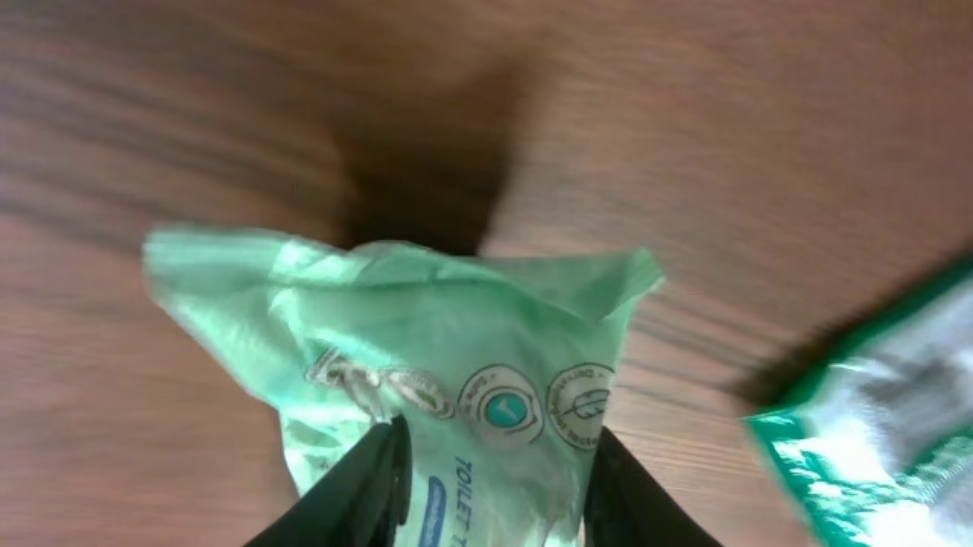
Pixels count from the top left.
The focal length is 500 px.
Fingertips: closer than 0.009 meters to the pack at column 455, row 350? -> No.
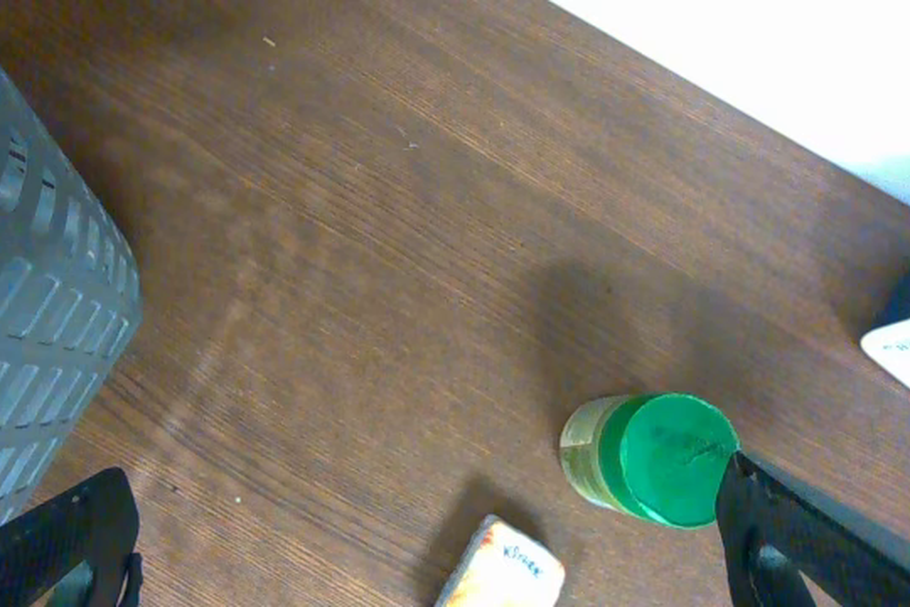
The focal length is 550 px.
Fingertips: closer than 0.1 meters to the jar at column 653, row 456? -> No.
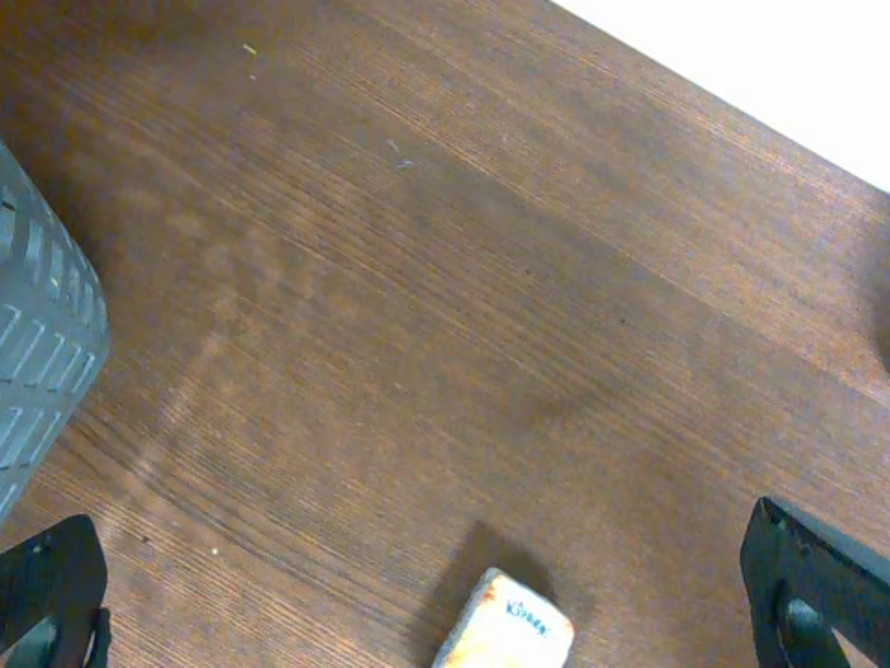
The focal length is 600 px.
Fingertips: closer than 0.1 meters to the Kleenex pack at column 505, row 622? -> No.
